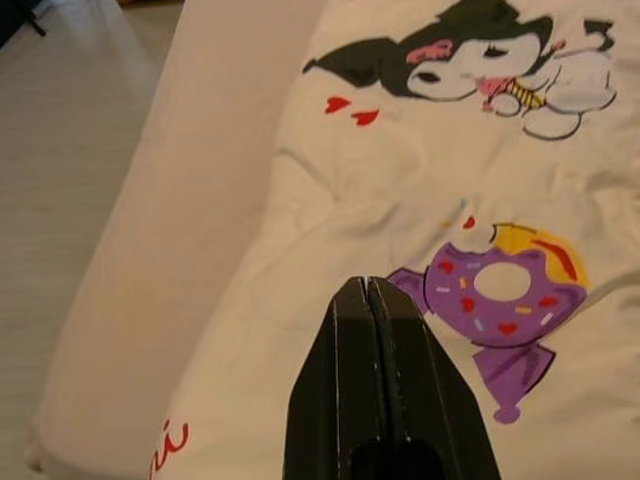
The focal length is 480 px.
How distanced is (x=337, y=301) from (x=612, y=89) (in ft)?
1.196

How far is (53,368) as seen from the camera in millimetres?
482

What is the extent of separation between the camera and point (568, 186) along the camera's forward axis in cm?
31.9

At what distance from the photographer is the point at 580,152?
33.5cm

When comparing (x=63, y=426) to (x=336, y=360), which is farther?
(x=63, y=426)

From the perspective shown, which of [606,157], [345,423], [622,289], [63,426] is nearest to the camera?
[345,423]

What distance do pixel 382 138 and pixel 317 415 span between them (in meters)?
0.345

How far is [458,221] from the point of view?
1.054ft

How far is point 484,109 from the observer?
379 millimetres

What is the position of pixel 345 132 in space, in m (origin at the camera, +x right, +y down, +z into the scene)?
(0.024, -0.093, 0.416)

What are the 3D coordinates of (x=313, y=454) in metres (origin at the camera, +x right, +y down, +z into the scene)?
(-0.001, 0.030, 0.067)

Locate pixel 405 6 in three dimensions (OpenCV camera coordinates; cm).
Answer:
(9.1, -24.4, 49.8)

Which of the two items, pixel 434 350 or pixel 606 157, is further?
pixel 606 157

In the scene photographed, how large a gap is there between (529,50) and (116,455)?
1.604ft

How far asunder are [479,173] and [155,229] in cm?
35.8

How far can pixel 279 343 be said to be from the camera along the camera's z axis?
0.318m

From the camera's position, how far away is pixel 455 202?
33.2cm

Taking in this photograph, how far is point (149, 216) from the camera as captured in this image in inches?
21.89

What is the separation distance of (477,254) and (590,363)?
0.288 feet

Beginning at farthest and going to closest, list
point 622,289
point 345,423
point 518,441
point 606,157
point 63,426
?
1. point 63,426
2. point 606,157
3. point 622,289
4. point 518,441
5. point 345,423

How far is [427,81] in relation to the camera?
0.417 meters

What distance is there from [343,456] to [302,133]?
399mm
